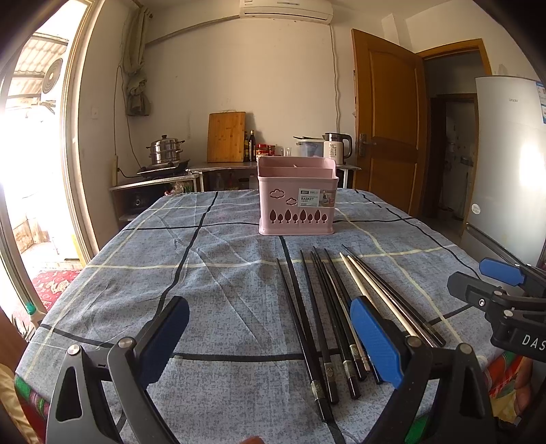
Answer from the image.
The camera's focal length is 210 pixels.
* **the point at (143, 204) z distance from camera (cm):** 141.6
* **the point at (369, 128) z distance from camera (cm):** 132.8
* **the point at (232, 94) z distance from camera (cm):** 145.9
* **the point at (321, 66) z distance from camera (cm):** 137.5
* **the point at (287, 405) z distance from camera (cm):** 12.2
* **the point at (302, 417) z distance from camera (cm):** 11.2
